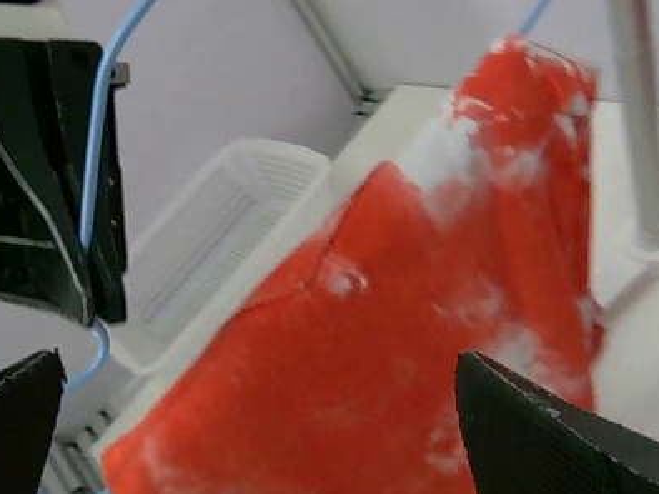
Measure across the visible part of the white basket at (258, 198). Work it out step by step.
True size ~ 35.3 cm
Opposite edges: (113, 354), (305, 148)
Apparent size = sqrt((305 - 113)**2 + (354 - 148)**2) = 282 px
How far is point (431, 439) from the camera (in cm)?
28.0
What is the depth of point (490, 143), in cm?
24.4
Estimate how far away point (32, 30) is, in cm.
27.1
